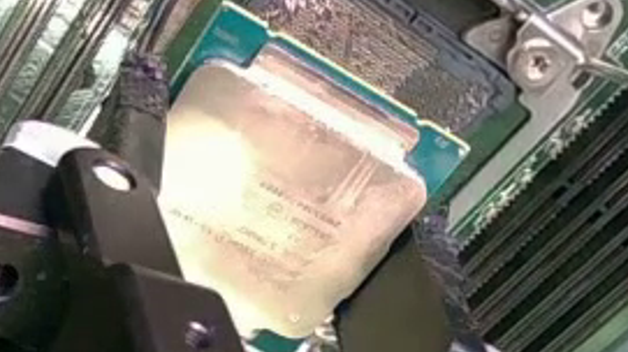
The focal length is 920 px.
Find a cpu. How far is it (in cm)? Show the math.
Position in the image: (290, 191)
Opposite edges: (167, 121), (381, 256)
Span in the image = √((381 − 167)² + (256 − 121)²) = 253 px
Real span ≈ 4.2 cm
Depth = focal length × real span ÷ span in the image = 920 × 4.2 ÷ 253 = 15.3 cm
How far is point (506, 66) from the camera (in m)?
0.169
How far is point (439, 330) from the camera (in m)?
0.133
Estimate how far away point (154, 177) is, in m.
0.121
